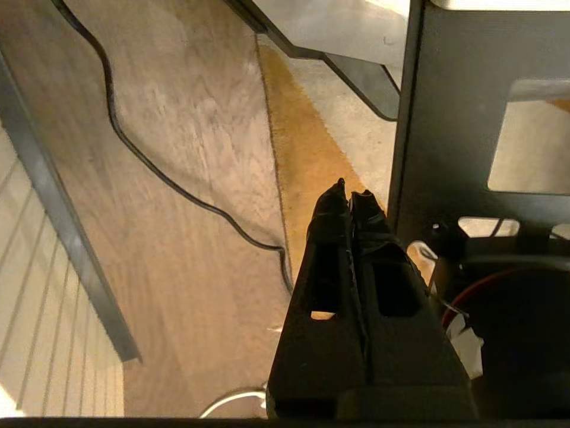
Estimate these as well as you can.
So how far away from us is pixel (260, 277) in this picture?
a) 70.5 cm
b) 41.5 cm
a

What distance is there between pixel (180, 306) and pixel (236, 283)?
a) 10.1 cm
b) 16.3 cm
c) 6.3 cm
a

Is pixel (236, 283) or is pixel (62, 78) the farther one from the camera?
a) pixel (236, 283)
b) pixel (62, 78)
a

